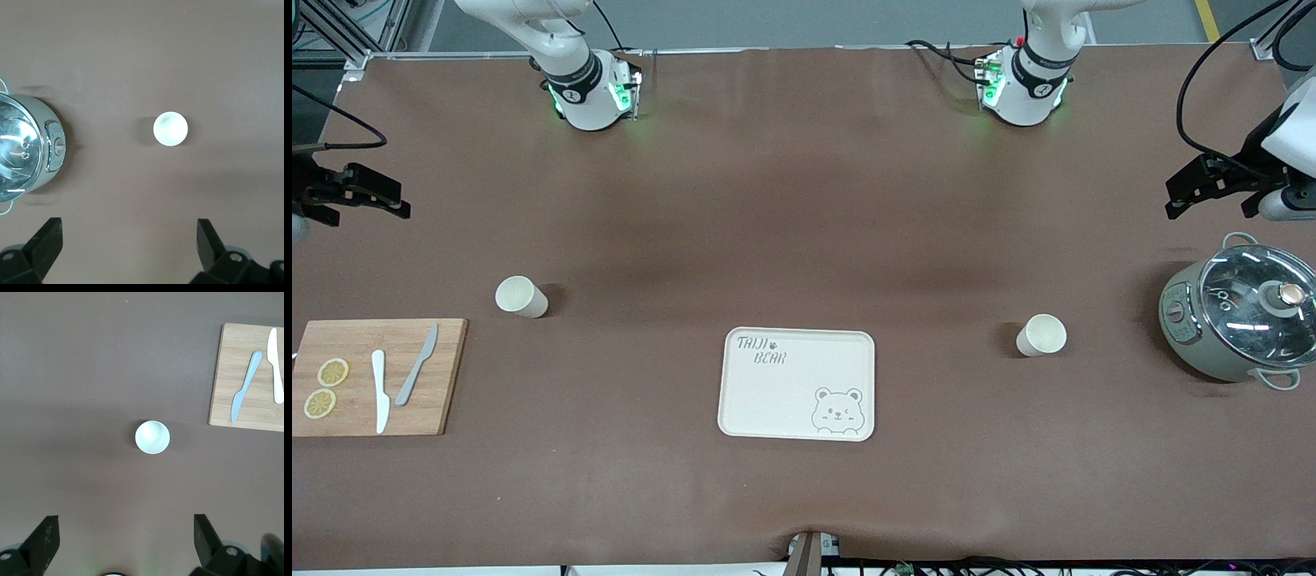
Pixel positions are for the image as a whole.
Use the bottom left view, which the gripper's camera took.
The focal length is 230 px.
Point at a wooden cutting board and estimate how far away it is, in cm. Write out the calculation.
Position in the image: (270, 380)
Edges: (268, 430), (277, 328)
Apparent size = sqrt((277 - 268)^2 + (430 - 328)^2) = 102 px
Physical size ≈ 23.9 cm
Distance from the camera = focal length * physical size / apparent size = 230 * 23.9 / 102 = 53.9 cm
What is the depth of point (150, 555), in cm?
66.8
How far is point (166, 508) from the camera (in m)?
0.634
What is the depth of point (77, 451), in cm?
60.5
